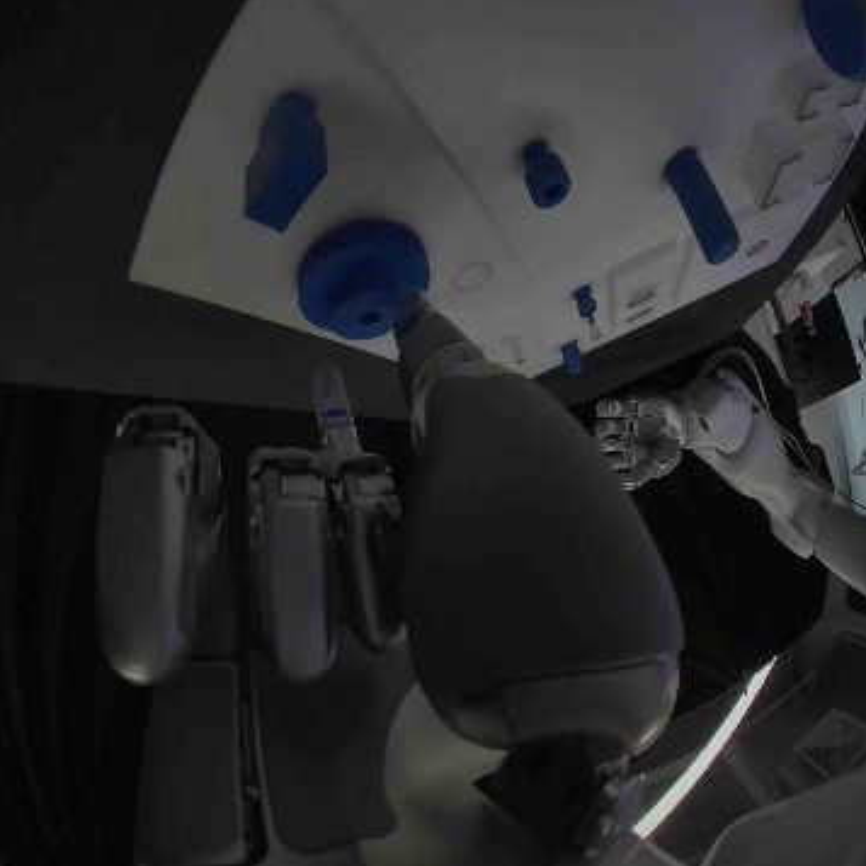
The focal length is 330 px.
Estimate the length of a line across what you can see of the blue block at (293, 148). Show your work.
True size ≈ 3.3 cm
Edges: (266, 227), (312, 97)
Size in the image = √((312 − 266)² + (227 − 97)²) = 138 px
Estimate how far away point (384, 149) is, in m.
0.10
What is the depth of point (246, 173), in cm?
8.1
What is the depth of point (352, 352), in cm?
22.6
